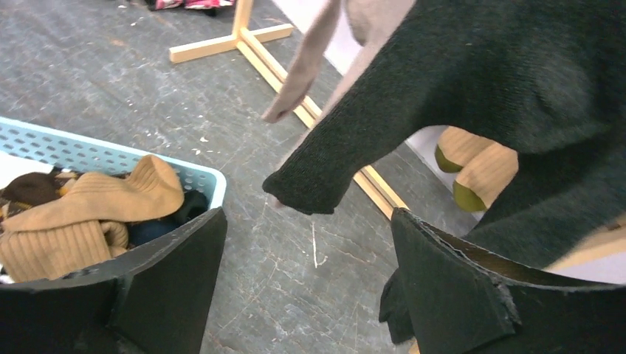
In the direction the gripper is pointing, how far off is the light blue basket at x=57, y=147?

16.4 cm

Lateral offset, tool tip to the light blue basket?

left 27.8 cm

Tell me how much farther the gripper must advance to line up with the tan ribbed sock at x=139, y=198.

12.3 cm

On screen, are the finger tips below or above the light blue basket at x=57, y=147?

below

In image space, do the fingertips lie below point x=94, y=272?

no

